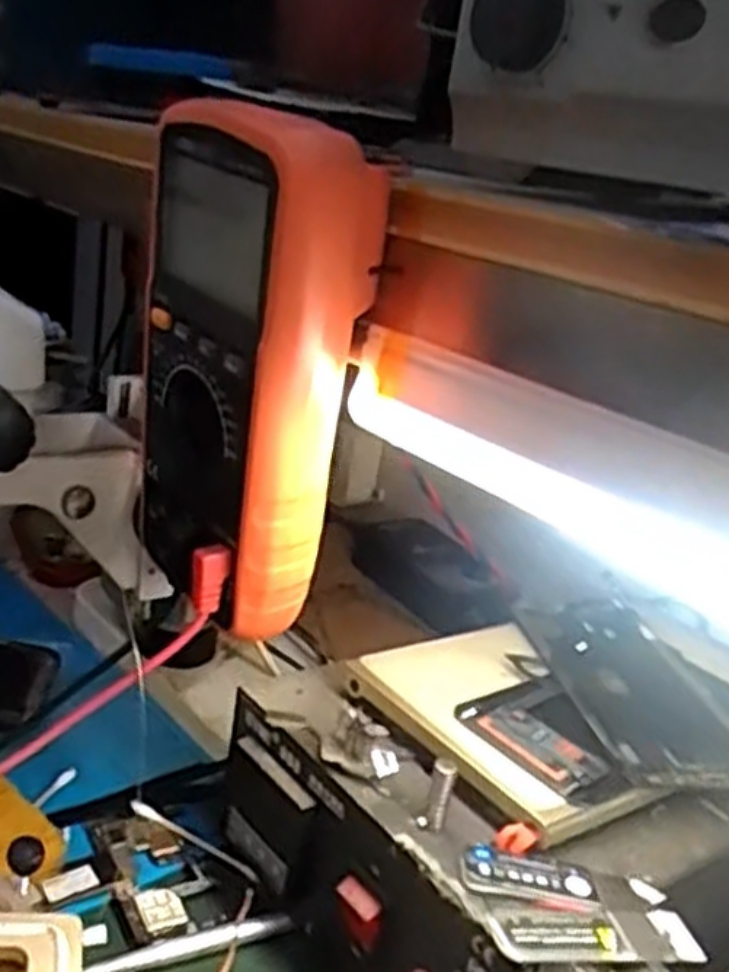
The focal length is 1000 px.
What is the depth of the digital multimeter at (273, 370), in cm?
35.6
